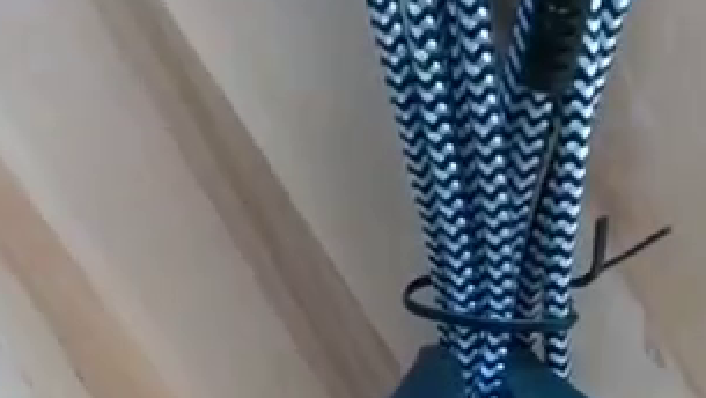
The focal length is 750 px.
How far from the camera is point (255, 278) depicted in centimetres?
12.1

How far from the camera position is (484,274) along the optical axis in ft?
0.314

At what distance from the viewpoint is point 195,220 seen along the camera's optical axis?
0.121m

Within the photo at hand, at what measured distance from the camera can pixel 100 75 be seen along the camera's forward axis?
0.118 m

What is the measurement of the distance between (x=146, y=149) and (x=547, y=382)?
0.231 ft

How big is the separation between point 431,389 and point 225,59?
0.182 ft

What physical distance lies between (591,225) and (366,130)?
3.4cm

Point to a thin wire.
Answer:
(498, 313)

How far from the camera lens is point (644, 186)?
9.7 centimetres

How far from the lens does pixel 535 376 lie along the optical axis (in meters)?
0.090

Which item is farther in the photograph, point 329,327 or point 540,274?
point 329,327

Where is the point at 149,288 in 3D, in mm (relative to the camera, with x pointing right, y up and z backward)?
(-34, -15, -129)

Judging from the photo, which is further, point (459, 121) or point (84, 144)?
point (84, 144)

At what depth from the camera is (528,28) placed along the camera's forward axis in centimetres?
8.8

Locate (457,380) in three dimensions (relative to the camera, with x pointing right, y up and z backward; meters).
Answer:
(0.013, -0.022, -0.090)

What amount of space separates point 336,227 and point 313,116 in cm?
1.7

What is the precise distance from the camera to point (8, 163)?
0.424 ft
